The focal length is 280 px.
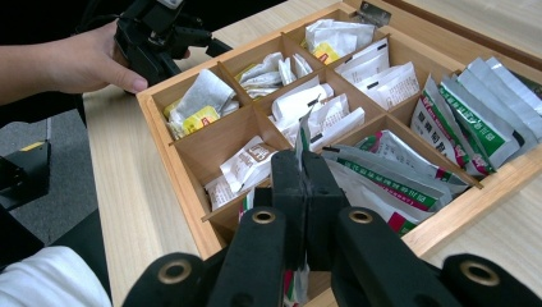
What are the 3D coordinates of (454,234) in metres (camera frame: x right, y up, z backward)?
(0.106, -0.047, -0.159)

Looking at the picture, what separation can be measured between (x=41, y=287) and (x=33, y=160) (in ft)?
3.950

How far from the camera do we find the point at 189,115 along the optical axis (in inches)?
9.67

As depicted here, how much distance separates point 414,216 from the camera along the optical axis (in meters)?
0.148

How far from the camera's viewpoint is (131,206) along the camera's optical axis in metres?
0.265

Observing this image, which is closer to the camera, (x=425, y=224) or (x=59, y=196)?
(x=425, y=224)

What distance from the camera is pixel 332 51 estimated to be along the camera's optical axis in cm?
25.8

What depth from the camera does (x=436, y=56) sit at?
0.721 ft

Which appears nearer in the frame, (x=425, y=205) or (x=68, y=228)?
(x=425, y=205)

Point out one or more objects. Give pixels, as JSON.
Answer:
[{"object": "thin green-and-white packet", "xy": [303, 134]}]

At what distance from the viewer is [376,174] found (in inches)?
6.54

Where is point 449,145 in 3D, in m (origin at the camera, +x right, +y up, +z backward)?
(0.111, 0.005, -0.172)

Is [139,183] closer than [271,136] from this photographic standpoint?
No

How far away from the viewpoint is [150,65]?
277 millimetres

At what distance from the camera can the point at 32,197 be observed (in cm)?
105.7

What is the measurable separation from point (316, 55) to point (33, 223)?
1.258m

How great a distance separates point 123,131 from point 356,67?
0.271 meters

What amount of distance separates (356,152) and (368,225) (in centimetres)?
10.5
